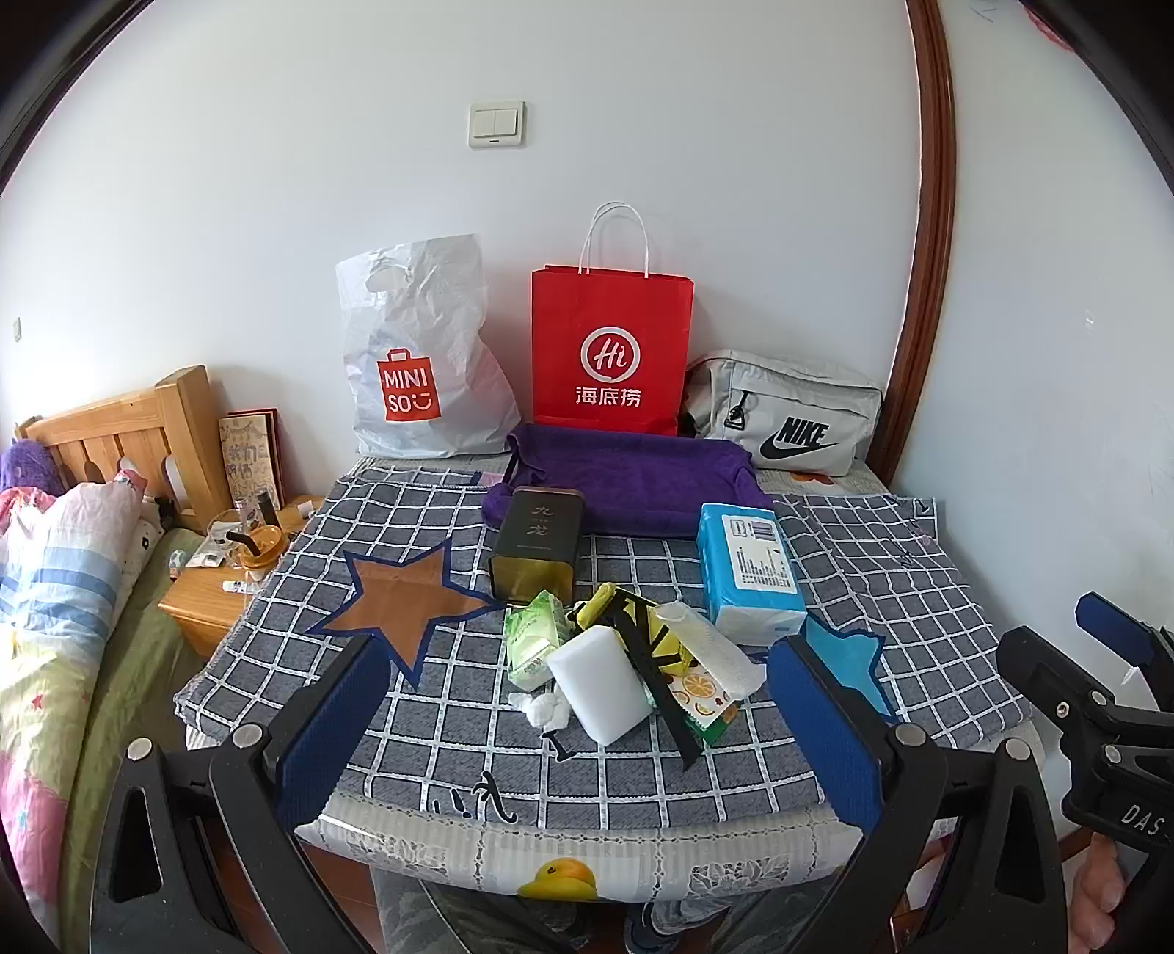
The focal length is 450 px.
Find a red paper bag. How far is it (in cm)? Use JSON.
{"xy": [610, 352], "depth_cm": 62.2}
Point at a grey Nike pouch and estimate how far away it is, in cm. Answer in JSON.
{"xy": [789, 422], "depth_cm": 65.2}
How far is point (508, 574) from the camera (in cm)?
41.9
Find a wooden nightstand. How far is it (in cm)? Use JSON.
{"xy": [219, 594], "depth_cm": 59.4}
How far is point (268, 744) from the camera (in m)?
0.060
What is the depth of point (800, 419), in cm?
65.0
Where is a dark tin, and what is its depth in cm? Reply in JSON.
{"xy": [537, 541], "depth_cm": 42.0}
